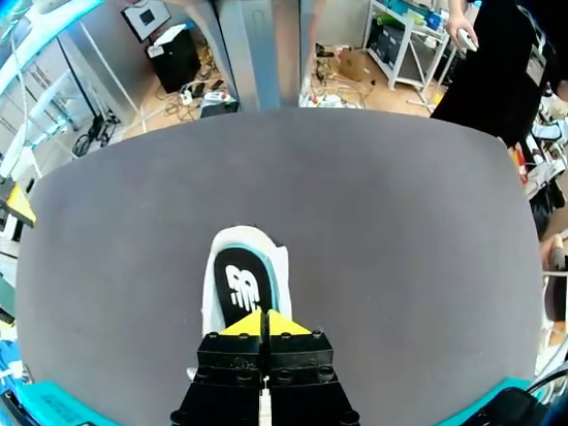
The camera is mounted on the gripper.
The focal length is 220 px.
distance camera the surface at (424, 95) Answer: 1.560 metres
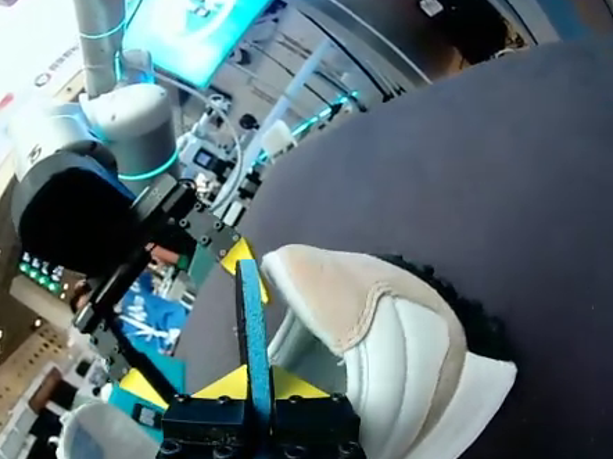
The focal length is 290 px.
distance camera the surface at (136, 226) Answer: 0.169 metres
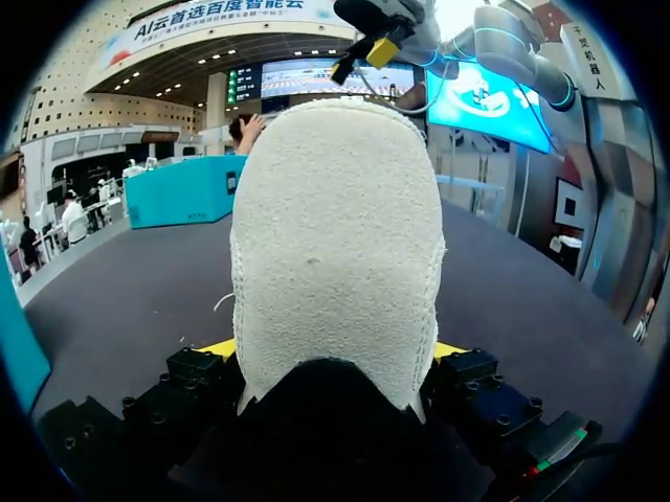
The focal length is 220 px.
distance camera the surface at (509, 224) Answer: 1.447 metres
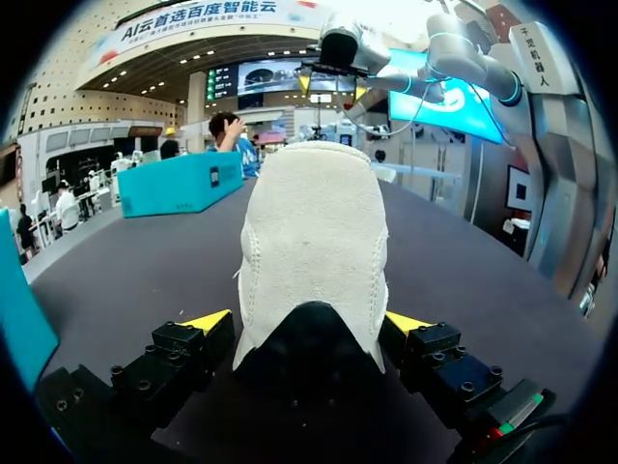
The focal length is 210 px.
distance camera the surface at (471, 205) Answer: 1.413 metres
